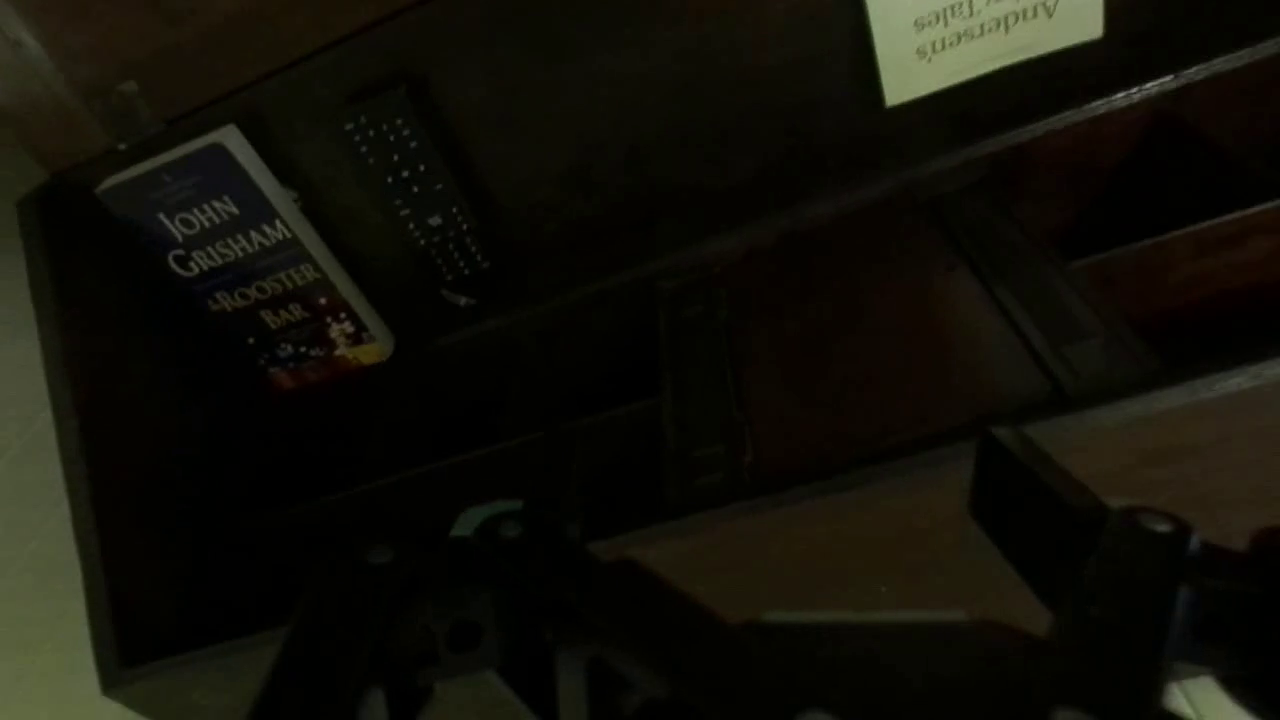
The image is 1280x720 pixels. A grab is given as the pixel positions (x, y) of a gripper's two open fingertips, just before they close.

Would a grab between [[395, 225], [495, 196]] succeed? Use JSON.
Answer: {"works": true}

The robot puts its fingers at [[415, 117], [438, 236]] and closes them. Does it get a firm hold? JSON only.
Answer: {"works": false, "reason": "too_narrow"}

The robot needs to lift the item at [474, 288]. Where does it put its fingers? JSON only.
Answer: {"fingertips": [[377, 208], [492, 175]]}

